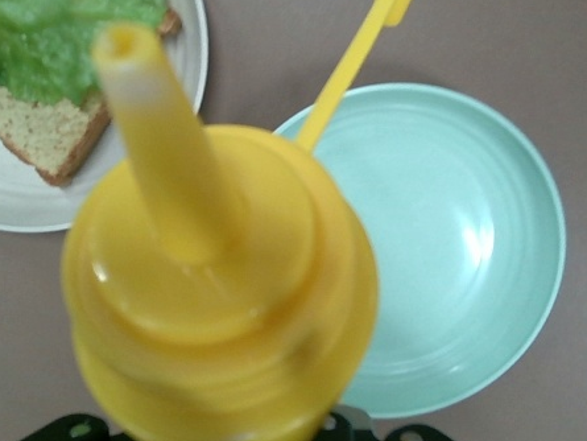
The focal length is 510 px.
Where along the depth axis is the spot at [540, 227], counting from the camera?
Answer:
29.3 cm
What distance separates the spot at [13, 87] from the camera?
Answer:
26.1 cm
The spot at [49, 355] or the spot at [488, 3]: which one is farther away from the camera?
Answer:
the spot at [49, 355]
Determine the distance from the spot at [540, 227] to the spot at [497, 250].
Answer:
2.8 cm
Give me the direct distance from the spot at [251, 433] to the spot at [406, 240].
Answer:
23.6 cm
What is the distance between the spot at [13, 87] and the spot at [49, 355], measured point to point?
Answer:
17.0 cm
